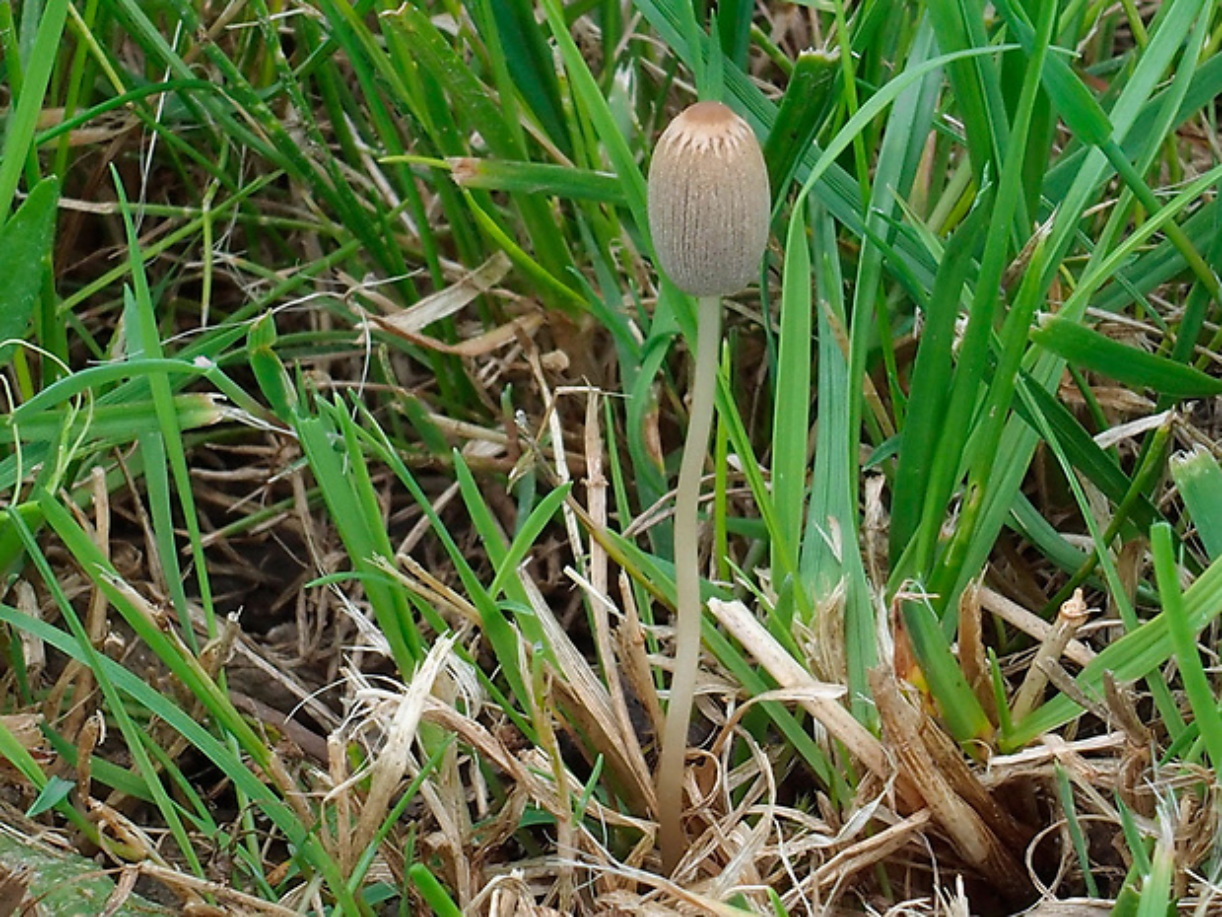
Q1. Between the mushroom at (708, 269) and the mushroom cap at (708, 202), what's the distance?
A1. 7 mm.

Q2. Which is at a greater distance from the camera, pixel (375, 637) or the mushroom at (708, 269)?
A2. Pixel (375, 637).

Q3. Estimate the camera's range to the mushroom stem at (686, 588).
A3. 242 mm.

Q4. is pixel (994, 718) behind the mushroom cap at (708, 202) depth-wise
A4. Yep.

